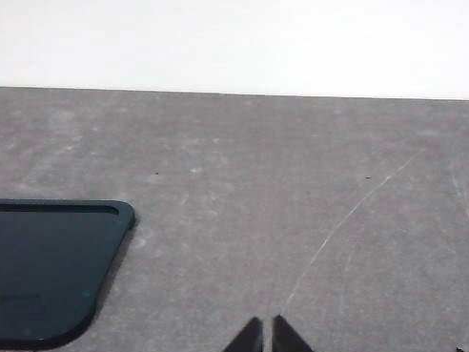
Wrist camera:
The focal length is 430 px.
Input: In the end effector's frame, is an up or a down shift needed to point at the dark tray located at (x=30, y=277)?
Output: Down
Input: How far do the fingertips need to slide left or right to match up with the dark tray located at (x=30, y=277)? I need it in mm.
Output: Left 164 mm
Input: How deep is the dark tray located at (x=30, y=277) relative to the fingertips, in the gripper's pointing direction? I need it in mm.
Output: 165 mm
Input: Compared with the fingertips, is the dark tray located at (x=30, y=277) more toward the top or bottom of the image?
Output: Top
